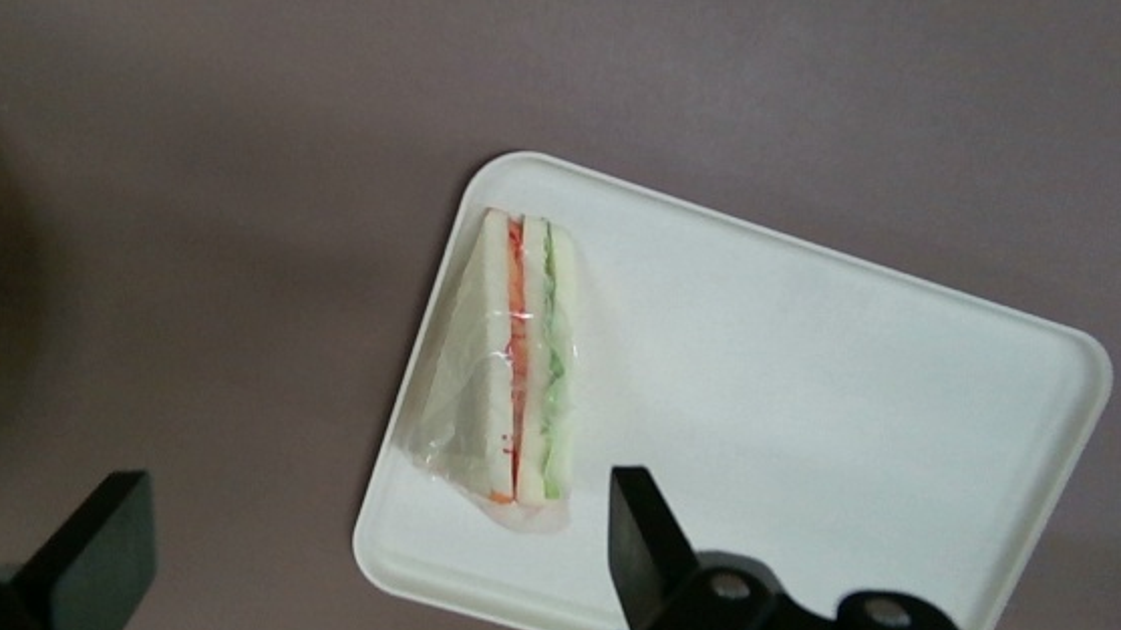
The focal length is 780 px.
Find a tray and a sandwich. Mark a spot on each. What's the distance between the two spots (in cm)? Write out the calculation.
Tray: pixel (802, 393), depth ≈ 43.8 cm
Sandwich: pixel (516, 359), depth ≈ 40.0 cm
Offset in the image plane ≈ 16.5 cm
Depth offset = 43.8 − 40.0 = 3.8 cm
Straight-line distance = √(offset in the image plane² + depth offset²) = √(16.5² + 3.8²) = 16.9 cm
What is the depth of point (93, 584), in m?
0.121
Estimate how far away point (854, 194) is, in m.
0.419
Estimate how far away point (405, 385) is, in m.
0.434
